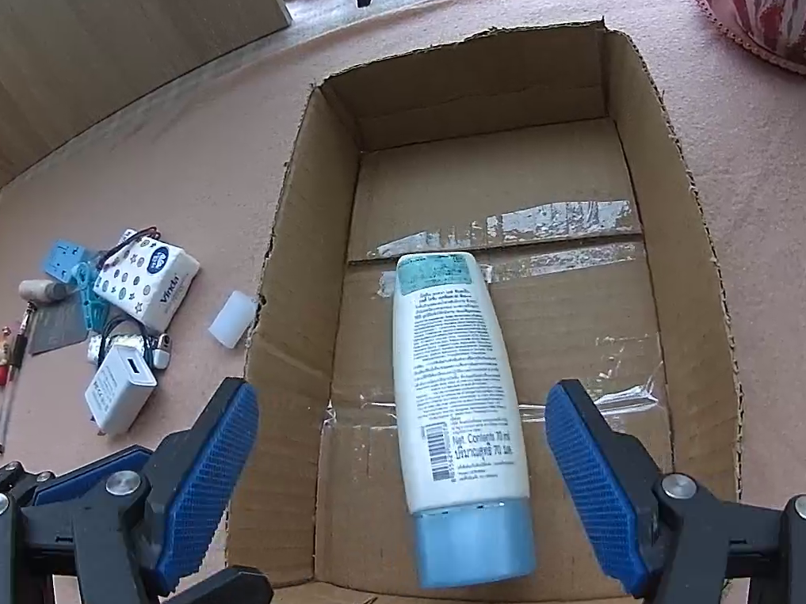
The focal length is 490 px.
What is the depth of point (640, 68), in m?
0.189
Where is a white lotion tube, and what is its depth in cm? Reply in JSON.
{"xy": [465, 470], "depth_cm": 16.2}
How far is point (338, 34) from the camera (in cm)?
38.4
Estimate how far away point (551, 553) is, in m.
0.163
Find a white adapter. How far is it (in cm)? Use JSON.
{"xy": [121, 385], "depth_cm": 24.9}
